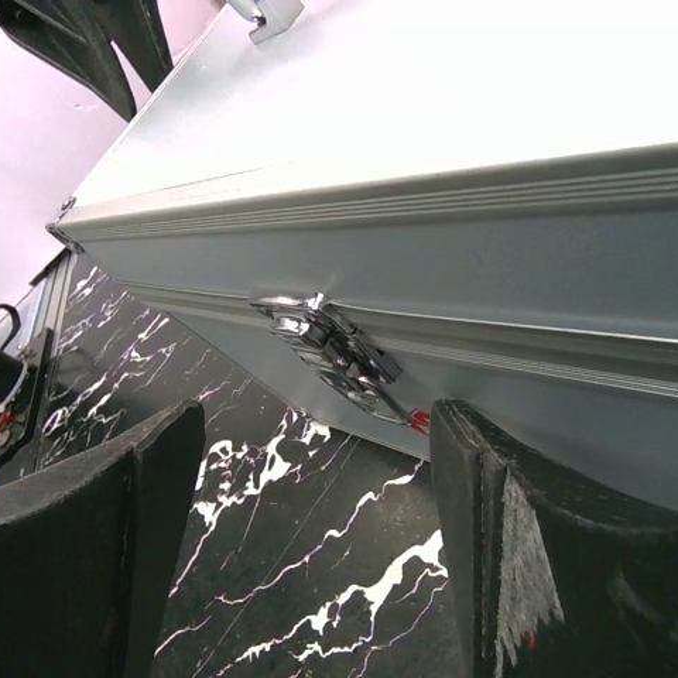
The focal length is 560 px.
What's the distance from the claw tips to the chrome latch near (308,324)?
0.026 metres

